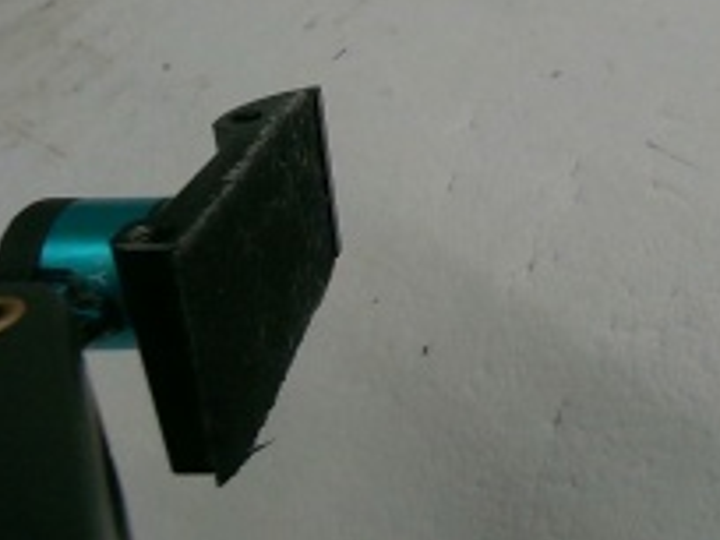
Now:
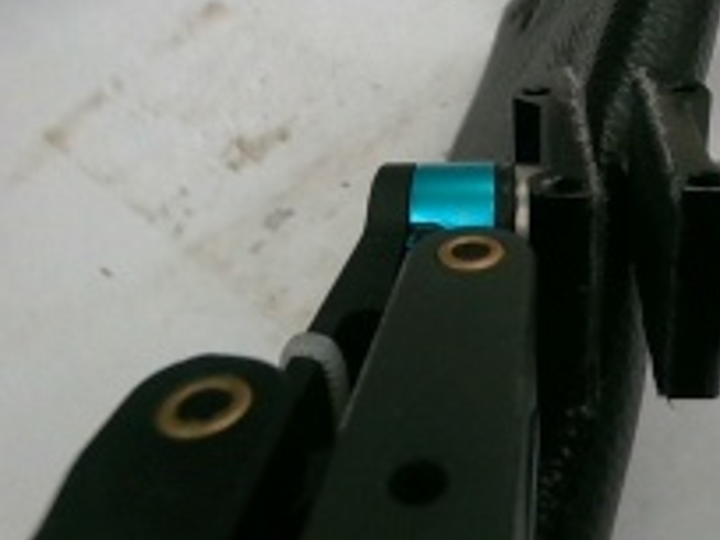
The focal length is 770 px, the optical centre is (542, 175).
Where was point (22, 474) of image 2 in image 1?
out of view
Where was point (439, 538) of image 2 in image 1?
on the gripper
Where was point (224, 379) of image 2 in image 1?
on the gripper
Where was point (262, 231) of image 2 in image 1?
out of view
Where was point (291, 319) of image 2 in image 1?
out of view
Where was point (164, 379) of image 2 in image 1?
on the gripper
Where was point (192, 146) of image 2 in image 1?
out of view
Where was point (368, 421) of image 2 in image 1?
on the gripper
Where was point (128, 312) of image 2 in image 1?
out of view
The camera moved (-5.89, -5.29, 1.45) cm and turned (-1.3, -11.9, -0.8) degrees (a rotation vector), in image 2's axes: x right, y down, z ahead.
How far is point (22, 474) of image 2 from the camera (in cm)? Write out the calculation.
In image 1: out of view, so can't triangulate
Depth by eye ≈ 18.4 cm
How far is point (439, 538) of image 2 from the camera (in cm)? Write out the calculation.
In image 1: it moves with the camera, so can't triangulate
Depth by eye ≈ 4.7 cm
